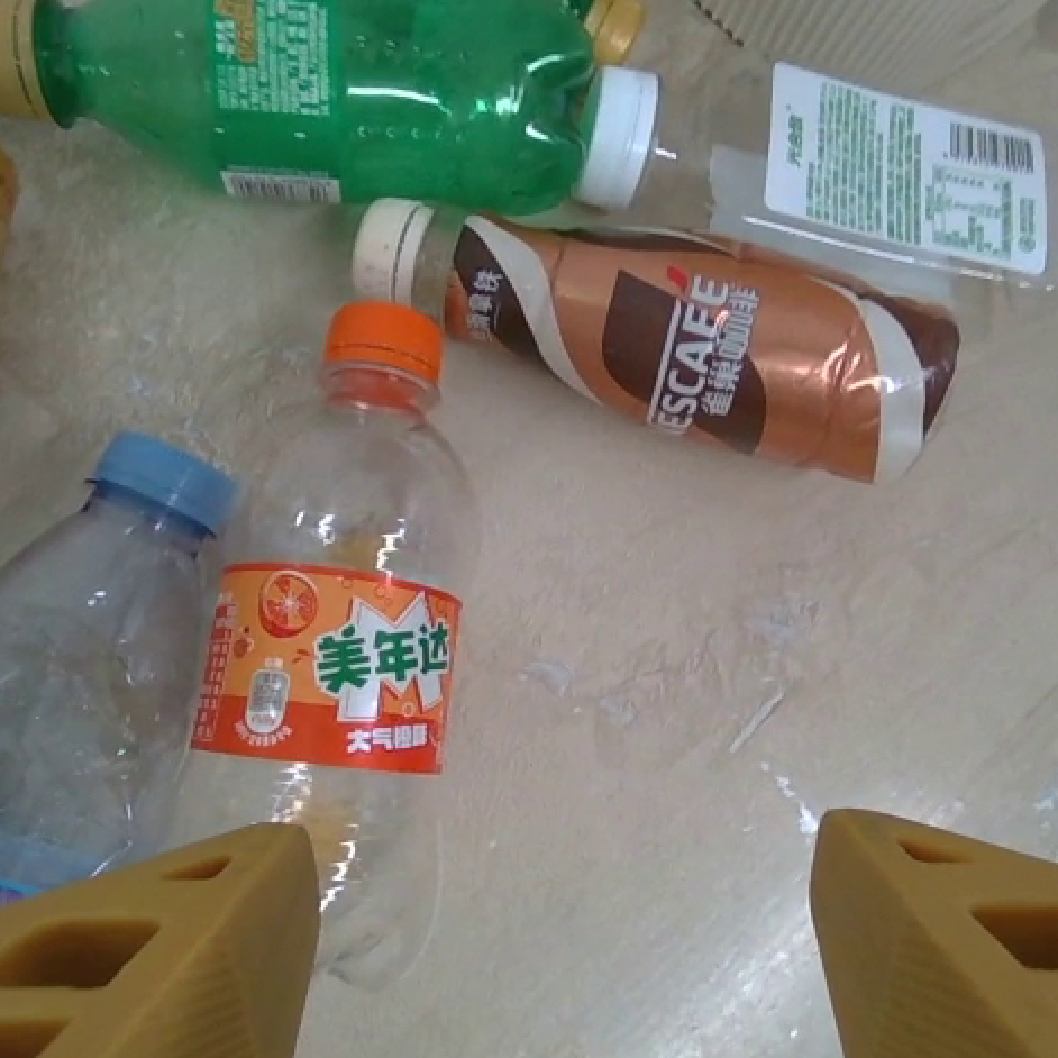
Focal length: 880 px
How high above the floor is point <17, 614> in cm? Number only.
3.8
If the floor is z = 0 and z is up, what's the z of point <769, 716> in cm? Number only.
0.0
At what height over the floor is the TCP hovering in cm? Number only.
15.3
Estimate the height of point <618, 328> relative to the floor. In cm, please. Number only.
4.6
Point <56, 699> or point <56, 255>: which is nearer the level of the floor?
point <56, 255>
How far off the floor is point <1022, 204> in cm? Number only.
4.3
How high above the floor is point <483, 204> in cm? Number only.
2.4
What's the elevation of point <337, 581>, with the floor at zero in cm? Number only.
5.8
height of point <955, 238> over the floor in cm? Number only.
4.1
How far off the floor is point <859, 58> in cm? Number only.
2.2
